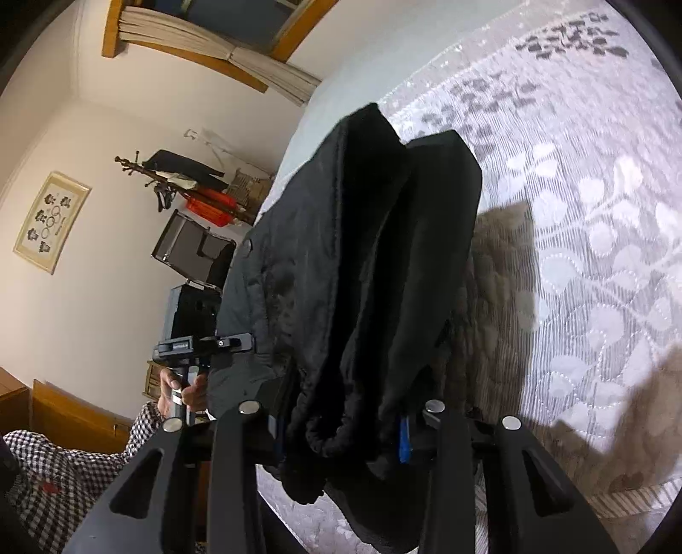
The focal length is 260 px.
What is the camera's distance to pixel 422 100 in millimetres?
329

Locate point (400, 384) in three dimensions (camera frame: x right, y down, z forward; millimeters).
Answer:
(21, 33, 86)

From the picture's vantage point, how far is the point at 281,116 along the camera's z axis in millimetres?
2025

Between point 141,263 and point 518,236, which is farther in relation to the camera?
point 141,263

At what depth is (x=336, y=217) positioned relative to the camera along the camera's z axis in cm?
10.5

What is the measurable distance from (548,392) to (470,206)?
107mm

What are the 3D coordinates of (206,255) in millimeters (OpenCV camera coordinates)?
(-1038, -270, 1820)

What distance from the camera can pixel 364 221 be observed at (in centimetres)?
10.7

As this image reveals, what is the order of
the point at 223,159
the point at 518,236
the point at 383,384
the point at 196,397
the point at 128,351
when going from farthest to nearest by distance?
the point at 223,159
the point at 128,351
the point at 196,397
the point at 518,236
the point at 383,384

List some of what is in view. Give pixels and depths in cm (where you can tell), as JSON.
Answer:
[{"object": "checked sleeve", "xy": [76, 464]}, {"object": "pants", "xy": [371, 255], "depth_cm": 10.1}, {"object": "bed", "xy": [597, 255]}]

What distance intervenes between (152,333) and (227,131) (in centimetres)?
210.8

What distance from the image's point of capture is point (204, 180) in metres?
1.81

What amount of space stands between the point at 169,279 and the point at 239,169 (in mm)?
1334

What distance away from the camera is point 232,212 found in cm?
217.1

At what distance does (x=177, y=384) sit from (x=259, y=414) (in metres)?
0.30

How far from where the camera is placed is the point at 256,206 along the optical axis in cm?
235.3

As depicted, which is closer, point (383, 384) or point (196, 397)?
point (383, 384)

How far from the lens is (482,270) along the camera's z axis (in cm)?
16.1
